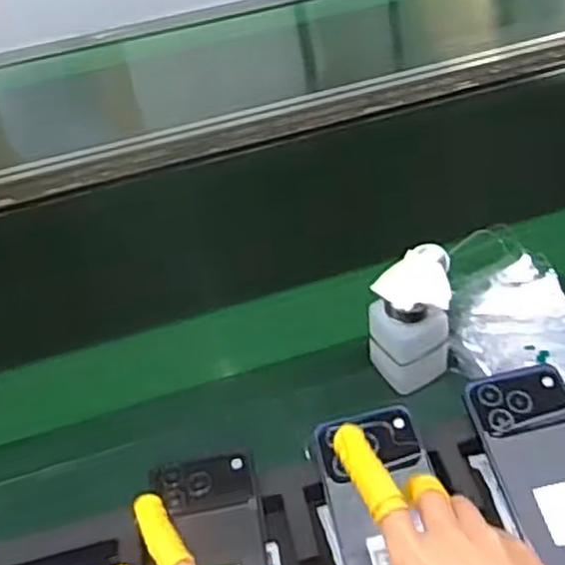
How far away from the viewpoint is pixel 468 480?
49.9 centimetres

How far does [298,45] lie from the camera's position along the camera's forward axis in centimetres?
279.9

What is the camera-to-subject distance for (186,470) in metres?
0.510

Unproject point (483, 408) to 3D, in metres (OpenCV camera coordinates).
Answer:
(0.146, 0.090, 0.514)

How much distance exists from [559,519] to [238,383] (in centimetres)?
30.3

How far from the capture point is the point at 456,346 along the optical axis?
2.061 feet

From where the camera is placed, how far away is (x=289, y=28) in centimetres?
273.6

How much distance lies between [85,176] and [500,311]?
0.600m

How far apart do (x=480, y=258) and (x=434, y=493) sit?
33.9cm

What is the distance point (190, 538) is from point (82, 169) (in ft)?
2.140

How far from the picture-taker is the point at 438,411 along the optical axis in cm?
58.3

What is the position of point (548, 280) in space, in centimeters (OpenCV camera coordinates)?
(25.3, -0.4, 65.7)

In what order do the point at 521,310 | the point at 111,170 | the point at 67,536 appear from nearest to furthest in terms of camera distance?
the point at 67,536, the point at 521,310, the point at 111,170

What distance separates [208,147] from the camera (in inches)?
38.22

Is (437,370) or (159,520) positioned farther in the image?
(437,370)

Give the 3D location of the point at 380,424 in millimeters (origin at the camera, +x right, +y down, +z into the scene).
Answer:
(71, 100, 511)

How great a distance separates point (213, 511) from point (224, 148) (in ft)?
1.964

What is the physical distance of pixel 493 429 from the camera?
50.4 centimetres

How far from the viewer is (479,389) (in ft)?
1.713

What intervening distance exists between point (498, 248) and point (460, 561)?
0.393 m

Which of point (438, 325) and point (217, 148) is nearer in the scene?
point (438, 325)

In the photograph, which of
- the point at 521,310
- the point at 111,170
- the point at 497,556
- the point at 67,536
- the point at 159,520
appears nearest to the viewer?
the point at 497,556

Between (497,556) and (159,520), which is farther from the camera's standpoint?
(159,520)
